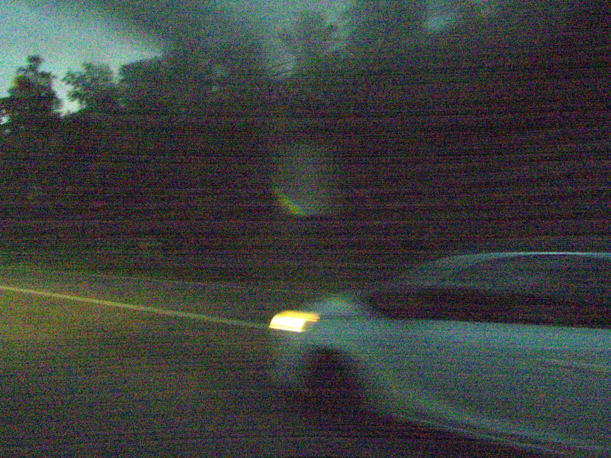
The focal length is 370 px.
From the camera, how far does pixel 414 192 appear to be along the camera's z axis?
14316mm

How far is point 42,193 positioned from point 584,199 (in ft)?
117

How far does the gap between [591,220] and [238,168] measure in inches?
572

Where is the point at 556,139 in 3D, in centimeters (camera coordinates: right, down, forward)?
(807, -276, 1204)

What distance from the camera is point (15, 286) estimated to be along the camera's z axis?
1153cm

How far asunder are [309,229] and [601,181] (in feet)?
33.2

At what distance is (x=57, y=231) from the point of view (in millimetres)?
27953

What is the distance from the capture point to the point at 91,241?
2494cm

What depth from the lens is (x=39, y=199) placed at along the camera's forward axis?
3097 cm

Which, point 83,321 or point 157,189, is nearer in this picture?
point 83,321

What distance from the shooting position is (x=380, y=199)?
1464cm

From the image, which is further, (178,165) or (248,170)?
(178,165)

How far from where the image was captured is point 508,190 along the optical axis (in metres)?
12.2

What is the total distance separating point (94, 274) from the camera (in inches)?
622

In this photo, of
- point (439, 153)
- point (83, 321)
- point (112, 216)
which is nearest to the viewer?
point (83, 321)

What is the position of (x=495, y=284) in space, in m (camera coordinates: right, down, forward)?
(1.46, 0.41, 2.88)

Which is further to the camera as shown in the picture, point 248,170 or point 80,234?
point 80,234

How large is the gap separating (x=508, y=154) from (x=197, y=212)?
14.8 meters

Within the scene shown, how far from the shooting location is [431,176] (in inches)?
555

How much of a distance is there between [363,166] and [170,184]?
11.6 meters

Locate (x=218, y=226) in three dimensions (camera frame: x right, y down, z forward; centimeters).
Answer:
(-441, -12, 1907)

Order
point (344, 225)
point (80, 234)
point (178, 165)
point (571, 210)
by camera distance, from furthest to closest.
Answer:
point (80, 234) > point (178, 165) > point (344, 225) > point (571, 210)

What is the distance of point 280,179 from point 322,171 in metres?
2.34
